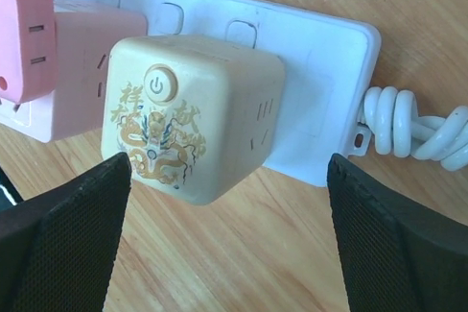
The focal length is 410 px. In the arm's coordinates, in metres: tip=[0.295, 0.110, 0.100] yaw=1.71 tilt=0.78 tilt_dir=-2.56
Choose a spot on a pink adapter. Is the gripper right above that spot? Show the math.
Pink adapter: at (23, 42)
Spot straight below the gripper: (240, 154)
Offset right in the image: about -0.076 m
Offset up in the image: about 0.043 m
Image right, in the arm's axes = (cos(yaw), sin(yaw)) = (cos(1.71), sin(1.71)) = (-0.139, 0.990)
Image up, in the arm's axes = (-sin(yaw), cos(yaw)) = (-0.990, -0.139)
Move = offset right * image right + offset up * image up = -0.076 * (-0.139, 0.990) + 0.043 * (-0.990, -0.139) = (-0.032, -0.081) m
Target = tip + move = (0.295, 0.110) + (-0.032, -0.081) = (0.263, 0.029) m
Length of the move = sqrt((-0.032)^2 + (-0.081)^2) = 0.087 m
Lined up (within 0.02 m)? 0.087 >= 0.02, so no
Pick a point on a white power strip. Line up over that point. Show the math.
White power strip: at (317, 40)
Spot straight below the gripper: (240, 154)
Offset right in the image: about 0.019 m
Offset up in the image: about 0.043 m
Image right, in the arm's axes = (cos(yaw), sin(yaw)) = (cos(1.71), sin(1.71)) = (-0.139, 0.990)
Image up, in the arm's axes = (-sin(yaw), cos(yaw)) = (-0.990, -0.139)
Move = offset right * image right + offset up * image up = 0.019 * (-0.139, 0.990) + 0.043 * (-0.990, -0.139) = (-0.045, 0.013) m
Target = tip + move = (0.295, 0.110) + (-0.045, 0.013) = (0.250, 0.123) m
Length of the move = sqrt((-0.045)^2 + 0.013^2) = 0.047 m
Lined up before the move (within 0.02 m)? 0.047 >= 0.02, so no
